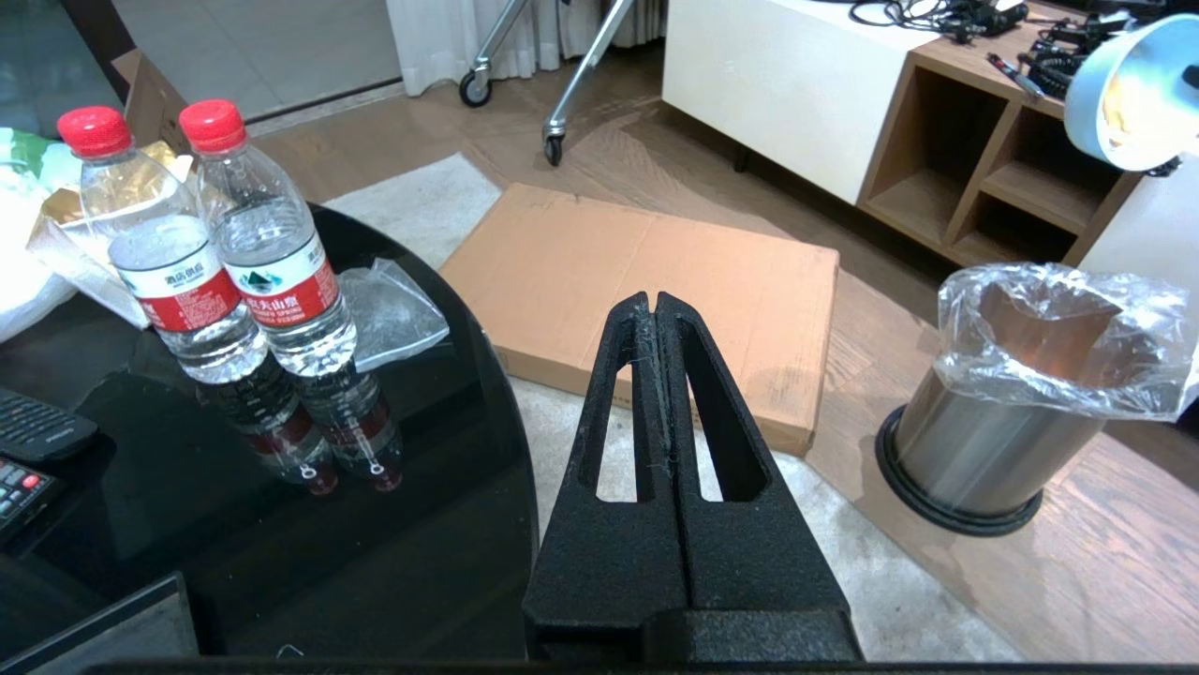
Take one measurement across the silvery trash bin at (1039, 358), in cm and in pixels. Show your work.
Physical span ~ 36.7 cm
Edges: (1015, 528), (1053, 264)
Apparent span = sqrt((1053 - 1015)**2 + (528 - 264)**2) = 267 px
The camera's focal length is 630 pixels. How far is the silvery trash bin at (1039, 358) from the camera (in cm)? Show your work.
Distance = focal length * physical span / apparent span = 630 * 36.7 / 267 = 86.6 cm
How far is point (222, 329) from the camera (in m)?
0.449
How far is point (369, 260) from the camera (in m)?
0.594
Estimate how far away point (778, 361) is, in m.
1.018
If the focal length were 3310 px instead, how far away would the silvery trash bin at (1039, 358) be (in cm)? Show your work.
Distance = focal length * physical span / apparent span = 3310 * 36.7 / 267 = 455.0 cm
